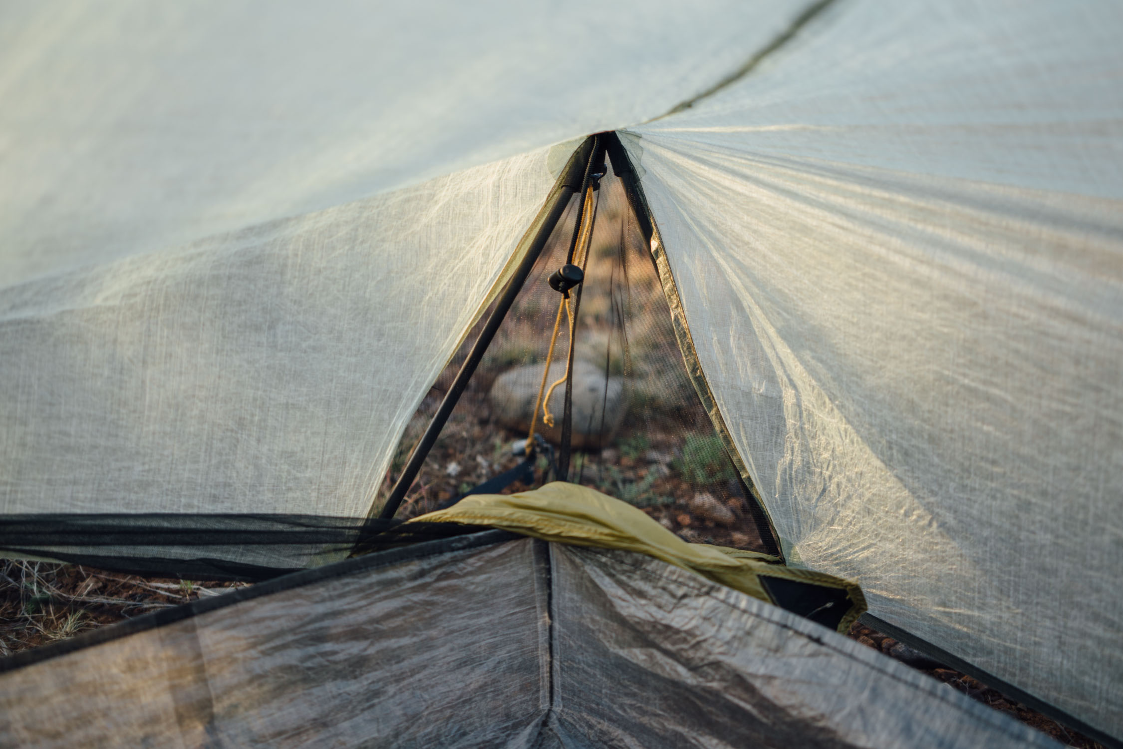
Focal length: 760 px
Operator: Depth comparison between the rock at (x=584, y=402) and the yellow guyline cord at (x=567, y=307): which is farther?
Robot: the rock
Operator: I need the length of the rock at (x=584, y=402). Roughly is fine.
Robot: 15cm
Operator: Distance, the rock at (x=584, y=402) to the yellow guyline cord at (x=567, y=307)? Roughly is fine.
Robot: 15cm
